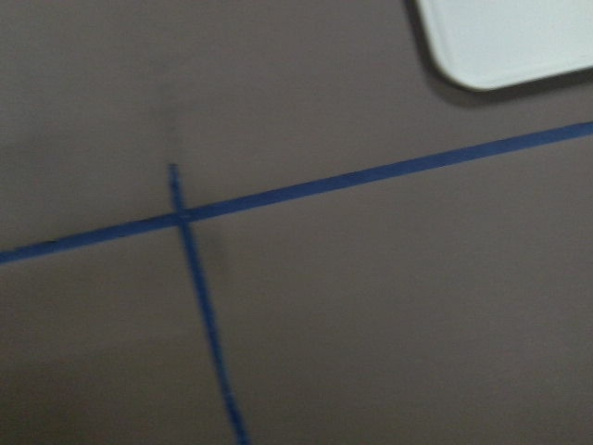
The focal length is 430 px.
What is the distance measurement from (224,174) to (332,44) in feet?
0.408

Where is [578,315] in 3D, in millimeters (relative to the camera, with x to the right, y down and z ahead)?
(203, 65, 309)

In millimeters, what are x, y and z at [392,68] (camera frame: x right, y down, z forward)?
(70, -115, 316)

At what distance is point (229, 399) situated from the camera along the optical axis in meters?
0.316

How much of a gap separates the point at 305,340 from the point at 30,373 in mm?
206

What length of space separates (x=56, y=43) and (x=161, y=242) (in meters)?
0.170

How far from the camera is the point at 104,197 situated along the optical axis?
319mm

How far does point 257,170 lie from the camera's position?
12.49 inches

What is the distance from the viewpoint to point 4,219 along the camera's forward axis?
1.053ft

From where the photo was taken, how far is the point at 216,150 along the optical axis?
0.318 m

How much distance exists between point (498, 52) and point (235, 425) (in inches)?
13.12

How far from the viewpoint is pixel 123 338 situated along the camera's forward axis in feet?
1.039

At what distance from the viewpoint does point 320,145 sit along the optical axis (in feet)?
1.039

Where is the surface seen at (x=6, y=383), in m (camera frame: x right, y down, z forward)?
(-0.216, 0.118, 0.319)

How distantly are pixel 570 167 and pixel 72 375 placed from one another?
394mm

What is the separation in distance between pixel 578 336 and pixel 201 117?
31.6 centimetres

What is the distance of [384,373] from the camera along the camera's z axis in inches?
12.32

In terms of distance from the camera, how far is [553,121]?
31.2cm
